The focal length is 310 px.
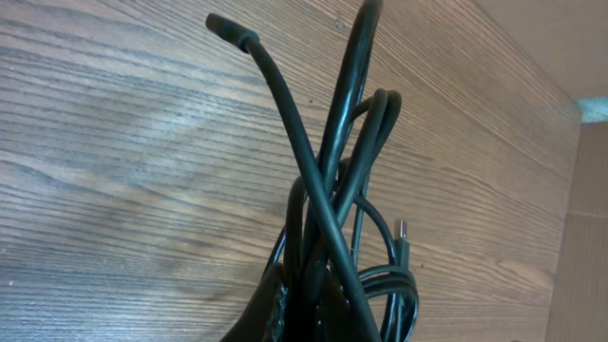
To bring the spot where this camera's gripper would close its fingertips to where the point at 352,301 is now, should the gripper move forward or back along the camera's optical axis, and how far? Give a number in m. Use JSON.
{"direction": "back", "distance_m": 0.024}

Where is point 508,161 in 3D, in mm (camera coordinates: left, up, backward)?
(-362, 16, -545)

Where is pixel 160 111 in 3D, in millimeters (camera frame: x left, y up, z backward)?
(118, 48, -250)

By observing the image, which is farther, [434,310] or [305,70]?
[434,310]

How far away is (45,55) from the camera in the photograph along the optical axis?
0.211 metres

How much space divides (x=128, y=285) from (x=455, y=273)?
0.446 m

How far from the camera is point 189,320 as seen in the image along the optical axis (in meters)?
0.271

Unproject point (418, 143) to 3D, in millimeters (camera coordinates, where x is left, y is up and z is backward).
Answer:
(-153, 37, -415)

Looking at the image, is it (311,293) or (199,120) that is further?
(199,120)

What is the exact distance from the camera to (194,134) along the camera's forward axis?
265mm

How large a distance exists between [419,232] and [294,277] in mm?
384

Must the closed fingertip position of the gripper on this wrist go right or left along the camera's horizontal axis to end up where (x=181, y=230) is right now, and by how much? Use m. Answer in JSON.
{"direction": "left", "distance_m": 0.104}

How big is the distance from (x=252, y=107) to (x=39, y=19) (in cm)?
16.1

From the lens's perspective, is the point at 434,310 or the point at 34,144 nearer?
the point at 34,144

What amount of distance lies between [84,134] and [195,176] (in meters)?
0.085

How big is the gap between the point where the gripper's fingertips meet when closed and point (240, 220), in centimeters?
20.5

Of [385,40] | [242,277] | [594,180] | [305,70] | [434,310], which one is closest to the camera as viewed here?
[242,277]

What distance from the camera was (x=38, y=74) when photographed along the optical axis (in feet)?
0.687

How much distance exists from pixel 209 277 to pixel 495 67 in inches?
20.99

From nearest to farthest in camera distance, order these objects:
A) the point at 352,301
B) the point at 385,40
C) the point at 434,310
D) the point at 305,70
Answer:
the point at 352,301 → the point at 305,70 → the point at 385,40 → the point at 434,310

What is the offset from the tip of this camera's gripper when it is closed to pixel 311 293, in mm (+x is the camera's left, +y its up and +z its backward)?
(-2, 3, 18)

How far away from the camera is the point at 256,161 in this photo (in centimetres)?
29.6

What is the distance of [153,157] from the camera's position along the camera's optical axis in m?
0.249

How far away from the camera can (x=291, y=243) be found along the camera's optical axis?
0.087m

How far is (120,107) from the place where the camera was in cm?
23.5

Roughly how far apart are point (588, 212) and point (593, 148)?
14.4cm

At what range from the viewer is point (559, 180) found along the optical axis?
2.161 ft
